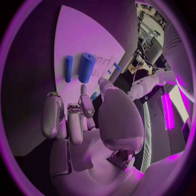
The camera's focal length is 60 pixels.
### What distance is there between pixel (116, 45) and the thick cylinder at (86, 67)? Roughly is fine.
169 mm

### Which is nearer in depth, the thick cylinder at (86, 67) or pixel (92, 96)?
the thick cylinder at (86, 67)

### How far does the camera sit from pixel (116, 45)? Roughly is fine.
174 mm

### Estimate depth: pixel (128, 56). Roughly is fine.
408 mm

